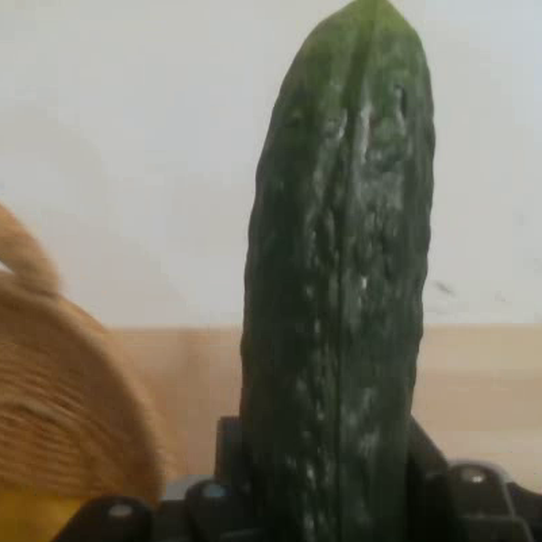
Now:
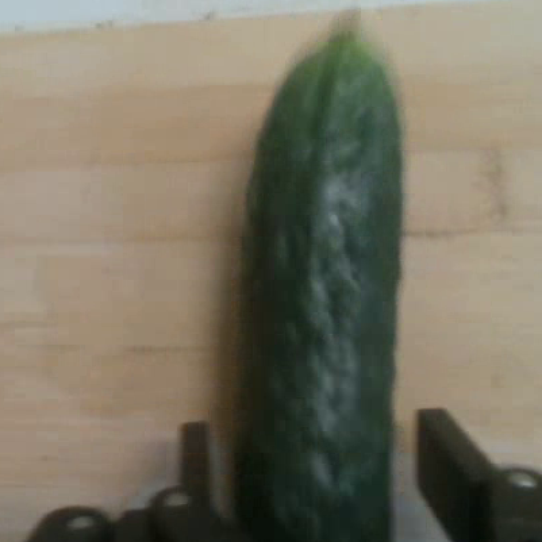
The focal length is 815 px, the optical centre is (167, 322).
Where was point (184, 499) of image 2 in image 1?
on the gripper
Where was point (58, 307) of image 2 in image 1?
hidden
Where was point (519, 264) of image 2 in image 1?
out of view
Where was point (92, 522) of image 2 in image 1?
on the gripper
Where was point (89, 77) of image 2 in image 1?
hidden
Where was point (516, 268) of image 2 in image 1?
out of view
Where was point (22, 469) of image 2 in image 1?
out of view
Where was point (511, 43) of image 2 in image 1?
out of view
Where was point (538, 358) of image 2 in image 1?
out of view
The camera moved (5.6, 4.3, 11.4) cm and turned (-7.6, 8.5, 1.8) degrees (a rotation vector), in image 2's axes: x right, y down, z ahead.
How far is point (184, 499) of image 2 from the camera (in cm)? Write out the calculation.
Match in image 1: it moves with the camera, so can't triangulate
Depth ≈ 13.2 cm
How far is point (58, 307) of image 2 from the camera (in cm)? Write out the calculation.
Match in image 1: hidden, so can't triangulate
Depth ≈ 21.9 cm
